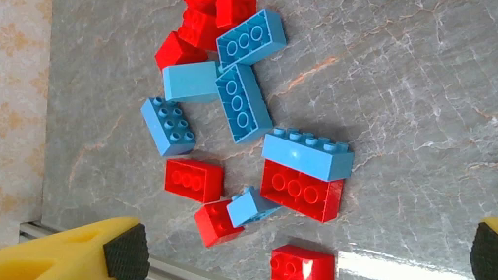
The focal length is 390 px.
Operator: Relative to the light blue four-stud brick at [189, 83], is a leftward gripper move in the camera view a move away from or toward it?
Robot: toward
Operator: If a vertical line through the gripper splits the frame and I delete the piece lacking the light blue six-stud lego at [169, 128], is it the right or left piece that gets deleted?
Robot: right
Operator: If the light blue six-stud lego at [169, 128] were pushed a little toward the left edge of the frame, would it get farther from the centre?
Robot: yes
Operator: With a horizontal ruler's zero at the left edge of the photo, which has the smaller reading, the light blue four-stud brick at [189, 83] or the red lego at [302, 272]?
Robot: the light blue four-stud brick
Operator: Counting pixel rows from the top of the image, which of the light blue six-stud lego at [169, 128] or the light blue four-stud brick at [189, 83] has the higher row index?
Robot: the light blue six-stud lego
